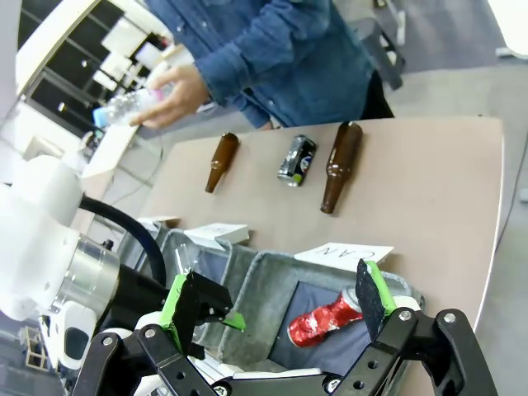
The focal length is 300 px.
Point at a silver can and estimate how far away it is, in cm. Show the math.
Pixel: (295, 160)
Edges: (286, 183), (308, 139)
Apparent size = sqrt((308 - 286)**2 + (183 - 139)**2) = 49 px
Real size ~ 11.3 cm
Distance = focal length * real size / apparent size = 300 * 11.3 / 49 = 69.2 cm
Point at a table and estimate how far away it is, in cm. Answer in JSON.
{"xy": [428, 190], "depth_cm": 46.9}
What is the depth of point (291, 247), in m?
0.616
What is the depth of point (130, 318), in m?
0.259
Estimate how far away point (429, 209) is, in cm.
45.4
